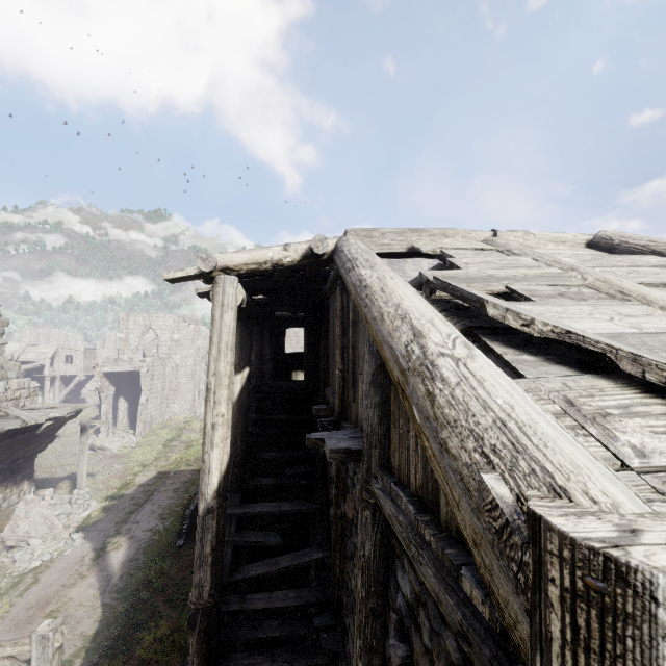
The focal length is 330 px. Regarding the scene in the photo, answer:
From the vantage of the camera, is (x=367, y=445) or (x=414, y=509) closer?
(x=414, y=509)

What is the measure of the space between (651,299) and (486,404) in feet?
9.73

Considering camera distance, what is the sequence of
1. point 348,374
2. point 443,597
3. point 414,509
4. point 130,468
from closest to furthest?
point 443,597 → point 414,509 → point 348,374 → point 130,468

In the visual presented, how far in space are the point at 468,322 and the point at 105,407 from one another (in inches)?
1335

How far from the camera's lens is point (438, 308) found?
275 centimetres

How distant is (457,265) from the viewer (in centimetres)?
438

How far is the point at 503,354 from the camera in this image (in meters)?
2.10

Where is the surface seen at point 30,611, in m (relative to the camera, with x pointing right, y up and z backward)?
(-10.13, -9.33, -11.16)

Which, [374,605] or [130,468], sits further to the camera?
[130,468]

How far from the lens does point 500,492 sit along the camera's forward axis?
1.12m

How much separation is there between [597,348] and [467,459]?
1.16 m

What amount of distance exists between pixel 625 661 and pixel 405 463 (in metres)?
1.83

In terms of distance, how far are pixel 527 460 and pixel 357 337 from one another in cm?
342

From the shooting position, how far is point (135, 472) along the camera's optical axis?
21.8 metres

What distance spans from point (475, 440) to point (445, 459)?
175mm

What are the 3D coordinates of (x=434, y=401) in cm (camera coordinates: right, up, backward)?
(52, -35, -169)

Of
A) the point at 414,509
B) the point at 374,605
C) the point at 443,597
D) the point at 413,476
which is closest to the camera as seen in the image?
the point at 443,597

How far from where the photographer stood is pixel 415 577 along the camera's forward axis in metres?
2.17

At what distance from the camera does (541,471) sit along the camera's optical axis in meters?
1.11

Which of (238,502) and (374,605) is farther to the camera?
(238,502)

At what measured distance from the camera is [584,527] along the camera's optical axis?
2.78 ft

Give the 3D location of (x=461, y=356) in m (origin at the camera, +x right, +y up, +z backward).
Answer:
(0.70, -0.13, -1.81)

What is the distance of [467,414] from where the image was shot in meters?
1.47
